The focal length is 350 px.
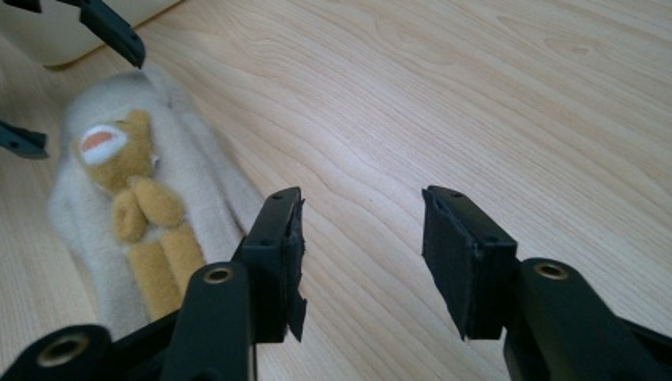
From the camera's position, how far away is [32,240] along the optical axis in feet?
0.72

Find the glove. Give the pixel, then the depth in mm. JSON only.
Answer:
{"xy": [133, 215], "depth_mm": 170}

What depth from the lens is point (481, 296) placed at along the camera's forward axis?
7.2 centimetres

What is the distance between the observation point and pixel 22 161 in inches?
10.18

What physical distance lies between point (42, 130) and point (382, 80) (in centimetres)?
27.1

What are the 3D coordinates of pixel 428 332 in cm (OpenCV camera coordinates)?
(4.4, 6.7, 16.2)

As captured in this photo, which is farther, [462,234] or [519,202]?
[519,202]

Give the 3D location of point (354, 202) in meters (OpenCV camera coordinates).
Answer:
(0.011, 0.007, 0.201)

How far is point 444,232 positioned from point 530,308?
28mm

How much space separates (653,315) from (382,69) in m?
0.20

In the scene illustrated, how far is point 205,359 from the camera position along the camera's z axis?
4.9cm

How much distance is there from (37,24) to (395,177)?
1.027 ft

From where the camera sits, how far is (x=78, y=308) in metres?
0.19

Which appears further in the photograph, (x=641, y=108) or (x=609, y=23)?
(x=609, y=23)

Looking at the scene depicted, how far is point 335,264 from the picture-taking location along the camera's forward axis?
0.604 ft

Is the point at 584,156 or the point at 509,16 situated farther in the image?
the point at 509,16

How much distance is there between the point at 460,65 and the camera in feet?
0.79

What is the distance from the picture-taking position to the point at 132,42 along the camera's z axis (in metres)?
0.20
